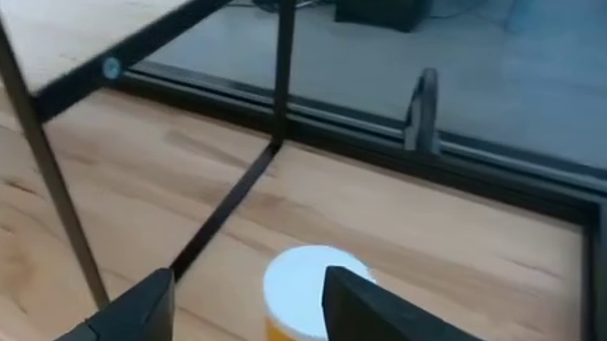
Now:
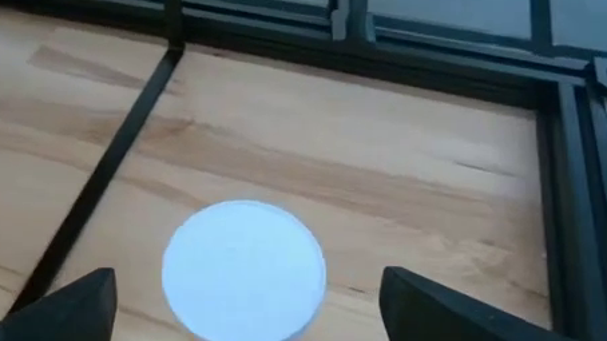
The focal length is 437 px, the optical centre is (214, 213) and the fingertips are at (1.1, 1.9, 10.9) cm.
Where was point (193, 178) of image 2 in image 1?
[280, 240]
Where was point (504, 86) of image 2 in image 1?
[556, 202]
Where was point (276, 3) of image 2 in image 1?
[361, 114]
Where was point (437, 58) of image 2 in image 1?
[494, 173]
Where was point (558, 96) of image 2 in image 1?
[599, 216]
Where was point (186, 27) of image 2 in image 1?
[288, 128]
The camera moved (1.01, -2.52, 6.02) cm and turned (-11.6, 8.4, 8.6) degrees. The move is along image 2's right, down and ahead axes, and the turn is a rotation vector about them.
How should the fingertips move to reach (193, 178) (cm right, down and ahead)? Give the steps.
Same point in image 1: (280, 240)
Lens distortion: small
With the camera's turn undone = (280, 240) rotated by (11.6, -8.4, -8.6) degrees = (212, 146)
Disparity in y = 146 - 178 = -32 px
Pixels from centre = 146 - 213 = -67 px
Depth = (focal length * move down - pixels from centre * move ahead) / disparity = (437 * (-2.52) - (-67) * 6.02) / (-32) = (-1101.24 - (-403.34)) / (-32) = -697.9 / (-32) = 21.8 cm
Right of the camera = (x - centre x) * depth / focal length = (193 - 214) * 21.8 / 437 = -1.0 cm
Down from the camera = (y - centre y) * depth / focal length = (178 - 213) * 21.8 / 437 = -1.7 cm
Offset = (right, down, depth) - fingertips = (-1.0, -1.7, 21.8) - (1.1, 1.9, 10.9) = (-2.1, -3.6, 10.9) cm
Is that point where the fingertips would close? no
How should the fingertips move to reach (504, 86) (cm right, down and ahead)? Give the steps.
Same point in image 1: (556, 202)
Lens distortion: small
With the camera's turn undone = (556, 202) rotated by (11.6, -8.4, -8.6) degrees = (461, 73)
Disparity in x = 461 - 504 = -43 px
Pixels from centre = 461 - 214 = 247 px
Depth = (focal length * move right - pixels from centre * move ahead) / disparity = (437 * 1.01 - 247 * 6.02) / (-43) = (441.37 - 1486.94) / (-43) = -1045.57 / (-43) = 24.3 cm
Right of the camera ~ 16.3 cm
Down from the camera ~ -7.2 cm
Offset = (right, down, depth) - fingertips = (16.3, -7.2, 24.3) - (1.1, 1.9, 10.9) = (15.2, -9.1, 13.4) cm
Is that point where the fingertips would close? no
